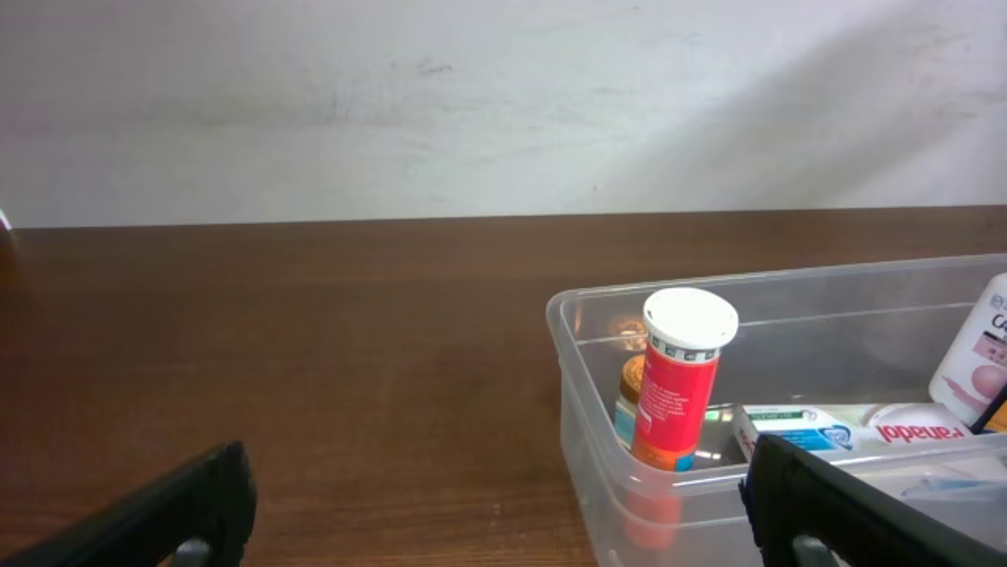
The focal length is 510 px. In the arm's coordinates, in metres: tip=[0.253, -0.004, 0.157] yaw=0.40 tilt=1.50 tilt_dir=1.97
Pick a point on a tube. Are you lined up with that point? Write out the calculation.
Tube: pixel (678, 386)
Where the gripper would land if lowered straight down: below the picture
Gap right in the picture ~ 0.067 m
Gap up in the picture ~ 0.084 m
Picture right, in the arm's axes = (cos(yaw), sin(yaw)) = (cos(0.40), sin(0.40)) = (0.921, 0.389)
Picture up, in the arm's axes = (-sin(yaw), cos(yaw)) = (-0.389, 0.921)
Move = gap right * picture right + gap up * picture up = 0.067 * (0.921, 0.389) + 0.084 * (-0.389, 0.921) = (0.029, 0.103) m
New position = tip + move = (0.253, -0.004) + (0.029, 0.103) = (0.282, 0.099) m
Length of the move = sqrt(0.029**2 + 0.103**2) = 0.107 m
Lined up (within 0.02 m)? 0.107 >= 0.02, so no
